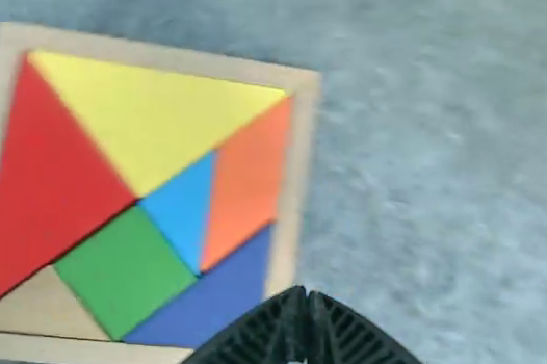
Would pulling the red triangle at (57, 191) toward the yellow triangle at (154, 120) mean dragging it to the left in the image?

no

To pass between the light blue triangle at (177, 207) and the red triangle at (57, 191) without going around either, which side of the red triangle at (57, 191) should the fingers skim past, left or right?

right

If detections are sorted by top-left-origin y in descending order, which comes first, the green square or the light blue triangle at (177, 207)?

the green square

Scanning this image left to right, as in English, would you reach the green square before or after the centre?

before

